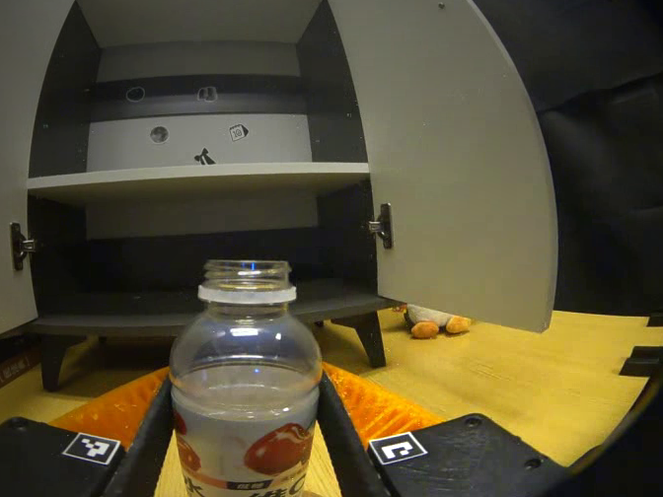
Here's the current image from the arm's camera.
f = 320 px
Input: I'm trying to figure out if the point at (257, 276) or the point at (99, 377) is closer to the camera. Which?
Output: The point at (257, 276)
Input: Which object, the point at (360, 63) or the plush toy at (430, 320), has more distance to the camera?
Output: The plush toy at (430, 320)
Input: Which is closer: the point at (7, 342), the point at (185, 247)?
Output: The point at (7, 342)
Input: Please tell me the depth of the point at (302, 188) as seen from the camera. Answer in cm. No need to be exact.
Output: Approximately 49 centimetres
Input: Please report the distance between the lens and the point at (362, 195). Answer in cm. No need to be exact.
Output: Approximately 45 centimetres
